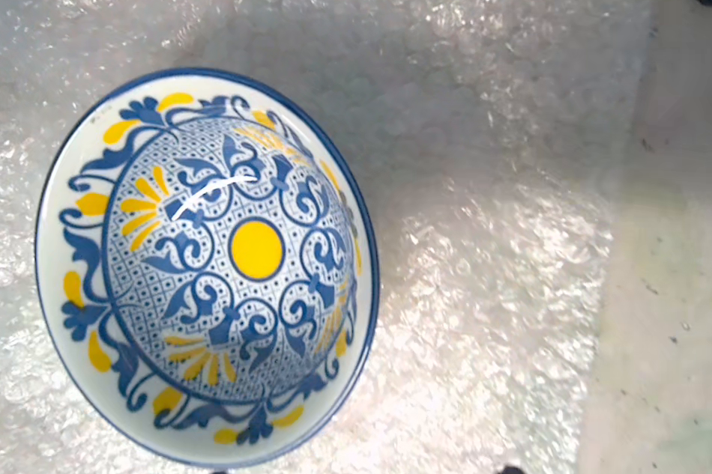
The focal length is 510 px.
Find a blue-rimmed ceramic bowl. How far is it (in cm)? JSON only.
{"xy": [208, 287], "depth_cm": 19.7}
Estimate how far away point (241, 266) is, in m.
0.20
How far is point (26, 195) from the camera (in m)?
0.24
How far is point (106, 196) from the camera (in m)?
0.18
